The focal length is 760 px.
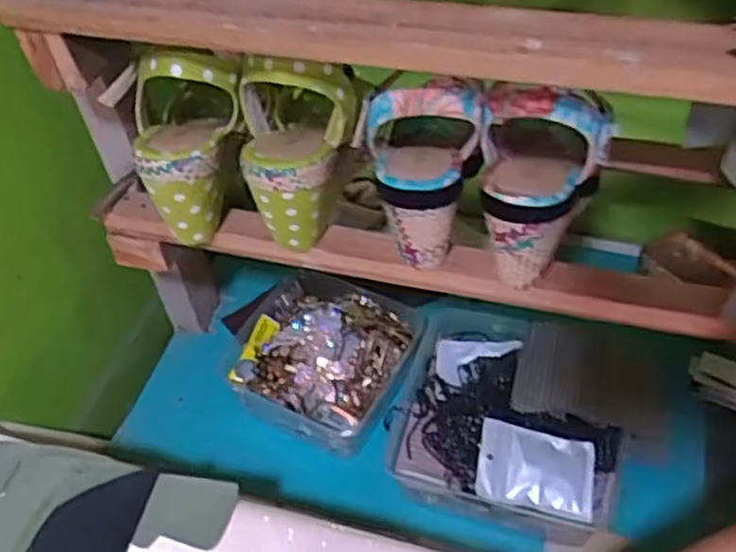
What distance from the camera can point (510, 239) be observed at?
1.618 ft

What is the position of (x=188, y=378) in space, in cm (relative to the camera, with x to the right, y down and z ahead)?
(-19.4, 11.1, 81.4)

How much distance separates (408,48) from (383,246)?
0.19m

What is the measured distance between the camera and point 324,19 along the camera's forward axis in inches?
17.11

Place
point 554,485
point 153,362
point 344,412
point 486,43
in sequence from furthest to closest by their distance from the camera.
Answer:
point 153,362 > point 344,412 > point 554,485 > point 486,43

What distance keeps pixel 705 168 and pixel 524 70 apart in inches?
11.06

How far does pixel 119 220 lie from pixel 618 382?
19.21 inches

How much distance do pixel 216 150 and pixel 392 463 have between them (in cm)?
31.0

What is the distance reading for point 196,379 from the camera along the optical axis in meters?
0.81

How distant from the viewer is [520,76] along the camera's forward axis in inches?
16.21

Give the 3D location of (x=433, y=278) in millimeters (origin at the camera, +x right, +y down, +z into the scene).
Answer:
(49, 2, 561)

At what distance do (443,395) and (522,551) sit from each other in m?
0.16

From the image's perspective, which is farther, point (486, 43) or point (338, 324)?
point (338, 324)

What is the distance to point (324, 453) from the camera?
2.389 feet

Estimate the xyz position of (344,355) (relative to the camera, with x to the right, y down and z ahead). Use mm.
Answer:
(-22, 76, 729)

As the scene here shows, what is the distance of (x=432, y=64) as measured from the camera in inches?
16.66

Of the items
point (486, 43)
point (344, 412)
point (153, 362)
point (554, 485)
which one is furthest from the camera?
point (153, 362)

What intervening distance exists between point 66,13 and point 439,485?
0.47 m

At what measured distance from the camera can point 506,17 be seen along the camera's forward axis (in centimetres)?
41.8

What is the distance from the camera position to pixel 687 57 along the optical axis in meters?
0.39

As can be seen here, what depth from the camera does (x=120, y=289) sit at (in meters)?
0.79

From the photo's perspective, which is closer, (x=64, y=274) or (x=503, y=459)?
(x=503, y=459)
